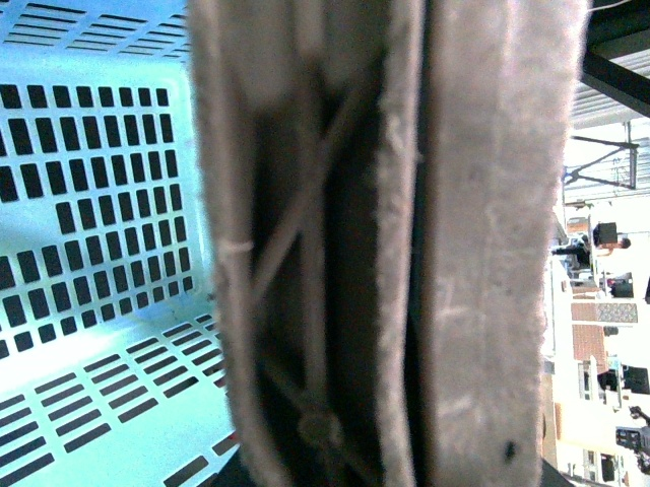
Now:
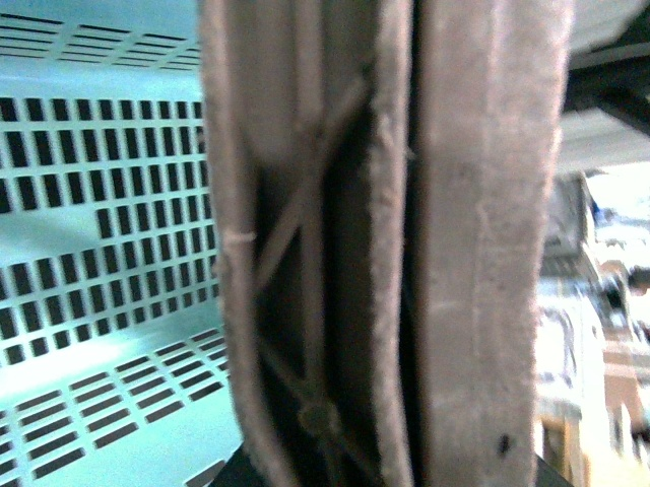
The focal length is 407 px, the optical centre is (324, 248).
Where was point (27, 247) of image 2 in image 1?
out of view
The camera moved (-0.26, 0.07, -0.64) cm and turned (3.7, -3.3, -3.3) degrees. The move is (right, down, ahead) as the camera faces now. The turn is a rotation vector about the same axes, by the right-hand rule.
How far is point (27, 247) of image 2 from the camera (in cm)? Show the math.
In image 1: out of view, so can't triangulate
Depth ~ 25.9 cm
